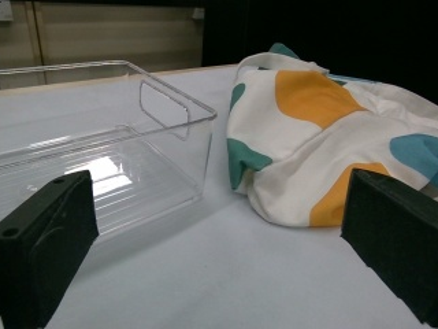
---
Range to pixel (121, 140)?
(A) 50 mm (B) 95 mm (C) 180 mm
(C)

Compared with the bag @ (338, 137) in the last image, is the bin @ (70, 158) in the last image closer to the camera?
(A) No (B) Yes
(B)

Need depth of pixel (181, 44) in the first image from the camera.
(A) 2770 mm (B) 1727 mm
(B)

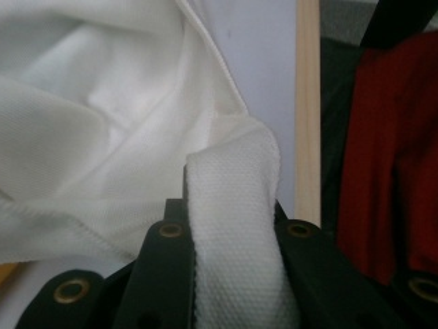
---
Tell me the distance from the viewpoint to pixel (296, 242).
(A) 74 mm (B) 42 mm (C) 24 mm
(A)

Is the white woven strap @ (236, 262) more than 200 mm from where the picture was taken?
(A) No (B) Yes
(A)

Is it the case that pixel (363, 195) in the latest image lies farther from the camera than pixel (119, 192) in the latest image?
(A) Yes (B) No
(A)

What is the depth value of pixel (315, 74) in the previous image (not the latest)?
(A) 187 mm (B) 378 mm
(B)

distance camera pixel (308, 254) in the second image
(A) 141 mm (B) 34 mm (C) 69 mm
(C)

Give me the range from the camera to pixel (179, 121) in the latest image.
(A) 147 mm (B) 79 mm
(A)

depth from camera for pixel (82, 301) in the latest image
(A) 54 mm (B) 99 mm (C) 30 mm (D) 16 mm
(A)

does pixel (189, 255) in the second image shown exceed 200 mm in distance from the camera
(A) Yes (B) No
(B)

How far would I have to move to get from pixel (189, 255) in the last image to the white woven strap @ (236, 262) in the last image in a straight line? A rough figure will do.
11 mm

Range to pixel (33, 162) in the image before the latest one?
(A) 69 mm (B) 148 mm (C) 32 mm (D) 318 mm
(B)

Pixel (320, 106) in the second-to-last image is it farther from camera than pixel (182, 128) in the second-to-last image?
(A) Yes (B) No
(A)

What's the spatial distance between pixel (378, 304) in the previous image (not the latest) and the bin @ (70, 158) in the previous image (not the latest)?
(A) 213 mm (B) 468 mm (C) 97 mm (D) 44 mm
(A)

